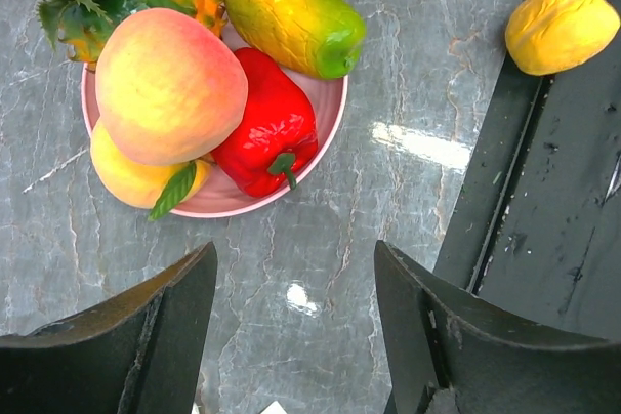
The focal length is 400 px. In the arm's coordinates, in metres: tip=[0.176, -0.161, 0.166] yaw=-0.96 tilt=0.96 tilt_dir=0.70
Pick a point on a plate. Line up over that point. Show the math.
Plate: at (218, 200)
Where the gripper would land: (325, 242)
Offset right in the picture ~ -0.077 m
Offset up in the picture ~ 0.032 m
Picture right, in the arm's axes = (cos(yaw), sin(yaw)) = (cos(-0.96), sin(-0.96)) = (0.574, -0.819)
Picture up, in the arm's axes = (-sin(yaw), cos(yaw)) = (0.819, 0.574)
Move = offset right * picture right + offset up * picture up = -0.077 * (0.574, -0.819) + 0.032 * (0.819, 0.574) = (-0.018, 0.081) m
Target = tip + move = (0.176, -0.161) + (-0.018, 0.081) = (0.158, -0.080) m
Distance to move = sqrt((-0.018)**2 + 0.081**2) = 0.083 m
Lined up to begin with (within 0.02 m)? 0.083 >= 0.02, so no
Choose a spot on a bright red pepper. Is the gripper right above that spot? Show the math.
Bright red pepper: at (274, 141)
Where the gripper would land: (325, 242)
Offset right in the picture ~ -0.024 m
Offset up in the picture ~ 0.062 m
Picture right, in the arm's axes = (cos(yaw), sin(yaw)) = (cos(-0.96), sin(-0.96)) = (0.574, -0.819)
Picture up, in the arm's axes = (-sin(yaw), cos(yaw)) = (0.819, 0.574)
Move = offset right * picture right + offset up * picture up = -0.024 * (0.574, -0.819) + 0.062 * (0.819, 0.574) = (0.037, 0.055) m
Target = tip + move = (0.176, -0.161) + (0.037, 0.055) = (0.213, -0.106) m
Distance to move = sqrt(0.037**2 + 0.055**2) = 0.066 m
Lined up (within 0.02 m)? 0.066 >= 0.02, so no
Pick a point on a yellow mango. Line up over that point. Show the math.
Yellow mango: at (565, 24)
Where the gripper would land: (325, 242)
Offset right in the picture ~ 0.157 m
Offset up in the picture ~ 0.138 m
Picture right, in the arm's axes = (cos(yaw), sin(yaw)) = (cos(-0.96), sin(-0.96)) = (0.574, -0.819)
Picture up, in the arm's axes = (-sin(yaw), cos(yaw)) = (0.819, 0.574)
Move = offset right * picture right + offset up * picture up = 0.157 * (0.574, -0.819) + 0.138 * (0.819, 0.574) = (0.203, -0.049) m
Target = tip + move = (0.176, -0.161) + (0.203, -0.049) = (0.379, -0.210) m
Distance to move = sqrt(0.203**2 + (-0.049)**2) = 0.209 m
Lined up to begin with (within 0.02 m)? 0.209 >= 0.02, so no
